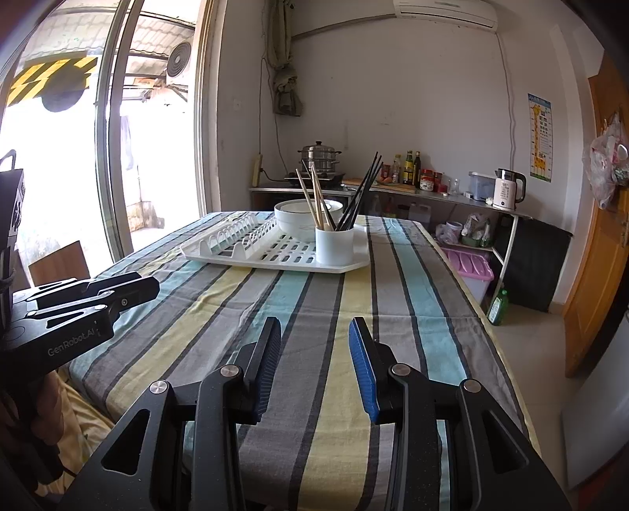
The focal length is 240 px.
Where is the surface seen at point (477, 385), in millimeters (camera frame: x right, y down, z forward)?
(56, 42, 61)

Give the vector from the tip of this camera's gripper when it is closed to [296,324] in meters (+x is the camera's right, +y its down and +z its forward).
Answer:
(-0.021, 0.037, 0.160)

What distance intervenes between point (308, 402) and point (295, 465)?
63mm

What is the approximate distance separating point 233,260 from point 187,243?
157 millimetres

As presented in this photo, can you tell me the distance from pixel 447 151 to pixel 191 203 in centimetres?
180.4

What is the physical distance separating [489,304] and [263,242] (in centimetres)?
151.9

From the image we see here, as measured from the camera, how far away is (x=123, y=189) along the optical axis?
837 mm

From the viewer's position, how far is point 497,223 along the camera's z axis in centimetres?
134.3

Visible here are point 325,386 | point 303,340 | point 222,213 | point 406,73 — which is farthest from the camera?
point 406,73

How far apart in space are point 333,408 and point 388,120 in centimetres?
183.2

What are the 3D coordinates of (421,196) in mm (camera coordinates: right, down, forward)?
(602, -371, 1208)

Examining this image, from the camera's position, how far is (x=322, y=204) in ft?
1.458

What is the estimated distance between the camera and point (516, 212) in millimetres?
995

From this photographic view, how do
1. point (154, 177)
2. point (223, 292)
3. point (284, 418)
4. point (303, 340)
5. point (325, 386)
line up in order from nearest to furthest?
point (284, 418) → point (325, 386) → point (303, 340) → point (223, 292) → point (154, 177)

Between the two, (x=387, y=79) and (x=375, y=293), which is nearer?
(x=375, y=293)

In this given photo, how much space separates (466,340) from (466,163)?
5.438 feet

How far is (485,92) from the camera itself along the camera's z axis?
3.541 ft

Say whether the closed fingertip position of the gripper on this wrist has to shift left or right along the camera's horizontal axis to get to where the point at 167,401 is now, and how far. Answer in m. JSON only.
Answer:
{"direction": "left", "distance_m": 0.048}

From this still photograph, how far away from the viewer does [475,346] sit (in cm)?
23.4

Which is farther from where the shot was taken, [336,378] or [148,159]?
[148,159]

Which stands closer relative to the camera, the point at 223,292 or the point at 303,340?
the point at 303,340

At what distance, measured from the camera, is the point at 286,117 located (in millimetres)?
1729

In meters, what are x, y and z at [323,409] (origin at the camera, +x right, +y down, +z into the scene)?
(0.009, 0.124, 0.180)

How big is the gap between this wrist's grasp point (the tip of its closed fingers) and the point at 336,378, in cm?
11.3

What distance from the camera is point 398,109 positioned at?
142.3 cm

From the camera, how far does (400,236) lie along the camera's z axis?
59.1 centimetres

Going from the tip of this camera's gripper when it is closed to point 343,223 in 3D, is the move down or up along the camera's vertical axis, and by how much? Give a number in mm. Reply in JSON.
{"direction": "up", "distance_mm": 107}
